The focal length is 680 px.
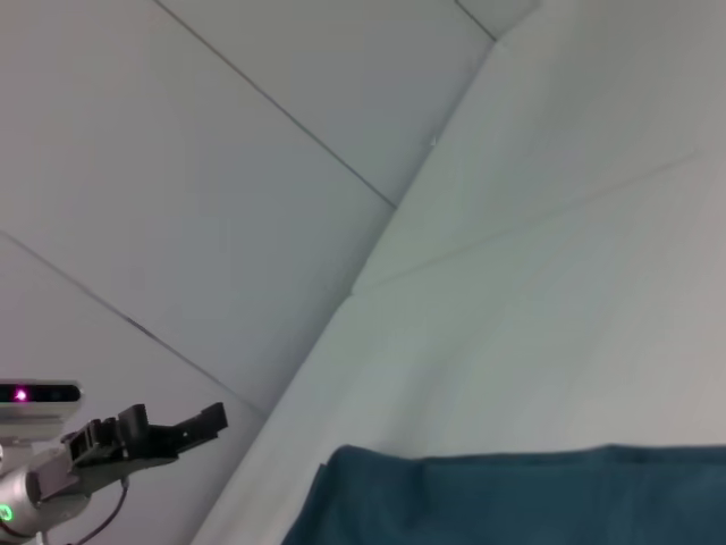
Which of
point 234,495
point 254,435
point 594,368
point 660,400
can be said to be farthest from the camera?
point 254,435

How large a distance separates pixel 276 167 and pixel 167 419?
1.319 feet

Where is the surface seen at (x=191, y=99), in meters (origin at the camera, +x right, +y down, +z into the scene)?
(-0.262, -0.260, 1.015)

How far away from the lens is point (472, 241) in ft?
2.473

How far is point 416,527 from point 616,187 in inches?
12.40

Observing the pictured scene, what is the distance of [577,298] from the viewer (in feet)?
1.675

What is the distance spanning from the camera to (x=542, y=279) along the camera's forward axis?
572 mm

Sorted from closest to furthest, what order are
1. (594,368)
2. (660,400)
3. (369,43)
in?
1. (660,400)
2. (594,368)
3. (369,43)

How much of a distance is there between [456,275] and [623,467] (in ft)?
1.292

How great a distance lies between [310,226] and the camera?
42.01 inches

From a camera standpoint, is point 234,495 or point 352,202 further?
point 352,202

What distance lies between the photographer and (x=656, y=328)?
1.377 feet

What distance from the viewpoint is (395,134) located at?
1.147 metres

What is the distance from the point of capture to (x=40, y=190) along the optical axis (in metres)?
0.919

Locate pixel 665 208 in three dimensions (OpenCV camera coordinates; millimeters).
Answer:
(211, -48, 494)

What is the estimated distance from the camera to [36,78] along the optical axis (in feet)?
3.057

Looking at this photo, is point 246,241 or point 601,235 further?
point 246,241

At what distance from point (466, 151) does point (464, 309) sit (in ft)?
1.278

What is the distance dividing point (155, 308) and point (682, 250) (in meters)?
0.720

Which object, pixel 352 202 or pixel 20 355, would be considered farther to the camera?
pixel 352 202

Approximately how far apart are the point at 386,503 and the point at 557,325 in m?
0.183

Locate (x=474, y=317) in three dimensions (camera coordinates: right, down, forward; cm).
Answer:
(9.6, 3.8, 62.9)

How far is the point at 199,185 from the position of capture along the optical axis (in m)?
1.005
